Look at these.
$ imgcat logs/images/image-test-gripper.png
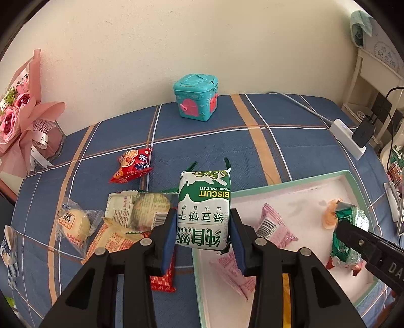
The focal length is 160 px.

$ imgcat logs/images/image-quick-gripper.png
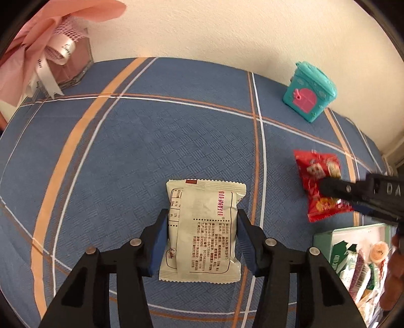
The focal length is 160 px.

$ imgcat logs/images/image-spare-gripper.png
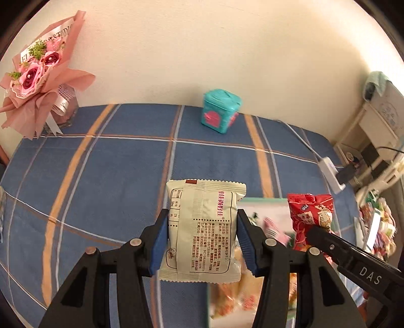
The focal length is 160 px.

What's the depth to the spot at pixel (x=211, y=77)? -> 37 cm.
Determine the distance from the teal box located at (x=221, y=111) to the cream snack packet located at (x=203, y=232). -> 29 cm.
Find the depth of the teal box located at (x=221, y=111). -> 33 cm.
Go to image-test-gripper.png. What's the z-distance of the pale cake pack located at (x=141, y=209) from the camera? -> 19 cm.
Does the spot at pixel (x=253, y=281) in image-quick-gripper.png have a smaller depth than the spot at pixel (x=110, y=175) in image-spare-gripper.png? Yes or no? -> Yes.
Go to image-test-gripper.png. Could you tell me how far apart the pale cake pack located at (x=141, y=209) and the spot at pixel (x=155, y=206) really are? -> 2 cm.
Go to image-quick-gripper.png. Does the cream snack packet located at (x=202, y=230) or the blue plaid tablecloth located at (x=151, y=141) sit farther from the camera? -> The blue plaid tablecloth.
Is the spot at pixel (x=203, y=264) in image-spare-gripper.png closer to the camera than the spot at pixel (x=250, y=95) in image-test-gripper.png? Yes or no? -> Yes.
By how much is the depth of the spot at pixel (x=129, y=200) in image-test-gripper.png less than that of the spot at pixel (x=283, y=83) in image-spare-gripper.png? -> 15 cm.
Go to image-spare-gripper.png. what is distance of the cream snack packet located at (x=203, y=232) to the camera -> 10 cm.
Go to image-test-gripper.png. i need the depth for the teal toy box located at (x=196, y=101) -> 28 cm.
